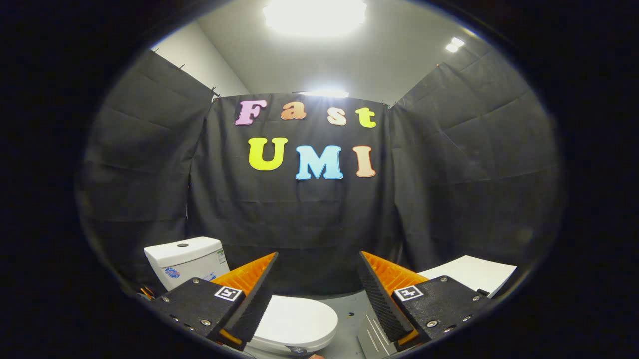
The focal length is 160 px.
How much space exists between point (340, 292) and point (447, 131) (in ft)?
4.84

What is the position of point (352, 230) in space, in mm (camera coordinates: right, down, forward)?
(198, 356, 1093)

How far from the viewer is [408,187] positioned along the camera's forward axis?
99.1 centimetres

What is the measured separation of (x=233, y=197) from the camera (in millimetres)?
1083

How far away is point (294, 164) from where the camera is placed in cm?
119.0

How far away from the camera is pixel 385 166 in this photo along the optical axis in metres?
1.21

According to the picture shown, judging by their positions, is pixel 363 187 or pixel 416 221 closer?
pixel 416 221

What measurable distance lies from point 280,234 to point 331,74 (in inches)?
101.99

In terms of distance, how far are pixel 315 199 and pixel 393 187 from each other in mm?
584

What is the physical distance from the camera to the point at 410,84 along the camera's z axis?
6.188ft

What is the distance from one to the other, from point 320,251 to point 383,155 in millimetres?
975

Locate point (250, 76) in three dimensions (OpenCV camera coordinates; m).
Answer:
(-1.202, -2.071, 1.876)

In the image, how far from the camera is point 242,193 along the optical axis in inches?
43.07

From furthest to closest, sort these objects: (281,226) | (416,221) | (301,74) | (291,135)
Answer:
1. (301,74)
2. (291,135)
3. (281,226)
4. (416,221)

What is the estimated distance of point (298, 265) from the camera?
1022mm

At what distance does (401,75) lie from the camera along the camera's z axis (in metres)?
1.75

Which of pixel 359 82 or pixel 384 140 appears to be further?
pixel 359 82

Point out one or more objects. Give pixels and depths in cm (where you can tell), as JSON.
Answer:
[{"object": "toilet lid", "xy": [297, 322]}, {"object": "white flat panel", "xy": [474, 274]}, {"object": "black cloth wall", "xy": [299, 219], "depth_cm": 107.9}]
